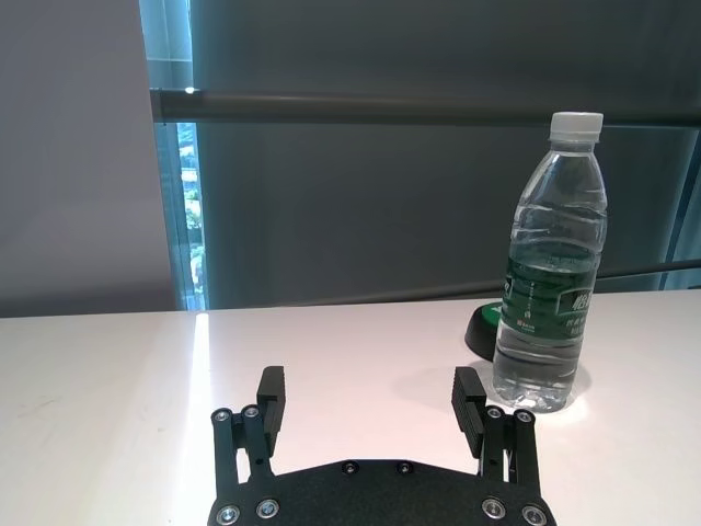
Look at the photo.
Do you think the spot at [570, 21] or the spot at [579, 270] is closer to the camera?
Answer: the spot at [579, 270]
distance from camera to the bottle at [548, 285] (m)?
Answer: 0.312 meters
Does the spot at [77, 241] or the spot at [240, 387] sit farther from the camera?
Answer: the spot at [77, 241]
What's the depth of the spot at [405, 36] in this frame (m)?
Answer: 0.888 meters
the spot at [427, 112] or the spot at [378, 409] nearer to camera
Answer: the spot at [378, 409]
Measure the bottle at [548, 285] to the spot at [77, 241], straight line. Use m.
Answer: 0.501 meters
